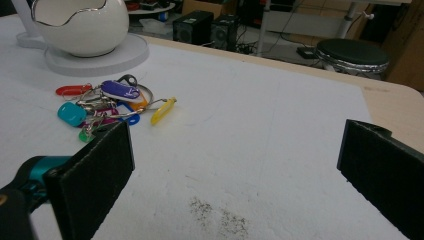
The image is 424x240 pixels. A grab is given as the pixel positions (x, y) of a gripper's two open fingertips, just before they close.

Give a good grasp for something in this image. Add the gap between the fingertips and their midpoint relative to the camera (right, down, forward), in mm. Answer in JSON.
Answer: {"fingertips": [[152, 110], [173, 118]], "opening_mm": 30, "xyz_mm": [-59, -6, 260]}

